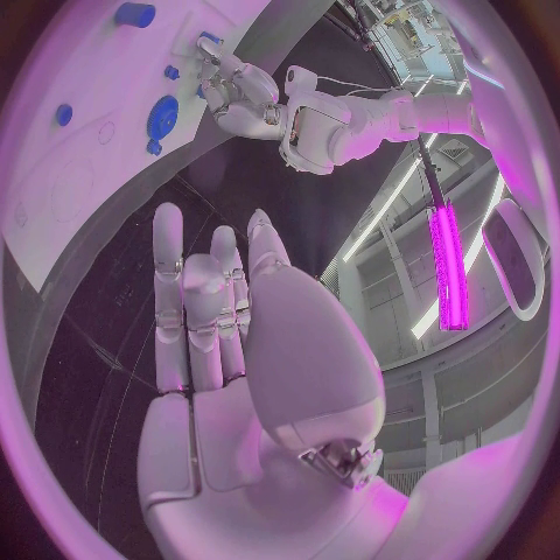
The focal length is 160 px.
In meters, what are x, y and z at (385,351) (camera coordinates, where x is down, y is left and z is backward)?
(0.959, -1.831, -2.114)

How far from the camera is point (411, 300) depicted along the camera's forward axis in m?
1.62

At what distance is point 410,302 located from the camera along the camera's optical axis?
161.8 cm

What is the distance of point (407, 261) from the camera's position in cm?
214.2

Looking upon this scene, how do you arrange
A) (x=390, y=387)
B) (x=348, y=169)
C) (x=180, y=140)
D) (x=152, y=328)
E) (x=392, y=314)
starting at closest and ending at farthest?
(x=180, y=140), (x=152, y=328), (x=348, y=169), (x=390, y=387), (x=392, y=314)

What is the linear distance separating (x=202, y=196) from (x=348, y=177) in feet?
3.47

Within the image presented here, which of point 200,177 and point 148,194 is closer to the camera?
point 148,194

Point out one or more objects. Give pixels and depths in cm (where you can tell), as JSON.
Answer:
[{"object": "grey wall", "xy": [396, 303], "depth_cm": 225.5}, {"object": "long lamp", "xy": [447, 266]}]

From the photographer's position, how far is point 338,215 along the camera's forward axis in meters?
1.21

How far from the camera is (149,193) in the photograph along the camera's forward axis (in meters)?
0.26

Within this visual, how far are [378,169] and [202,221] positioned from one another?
1.41 meters

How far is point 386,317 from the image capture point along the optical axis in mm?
2301

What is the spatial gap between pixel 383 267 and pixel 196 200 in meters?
3.03

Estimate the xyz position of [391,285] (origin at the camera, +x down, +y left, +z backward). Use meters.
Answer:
(0.085, -2.106, -2.379)

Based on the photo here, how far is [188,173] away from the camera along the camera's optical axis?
0.69 metres

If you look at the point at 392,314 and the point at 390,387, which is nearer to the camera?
the point at 390,387

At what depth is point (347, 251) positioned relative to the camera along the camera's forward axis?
244.2 centimetres

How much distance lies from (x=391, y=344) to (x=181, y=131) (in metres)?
3.02
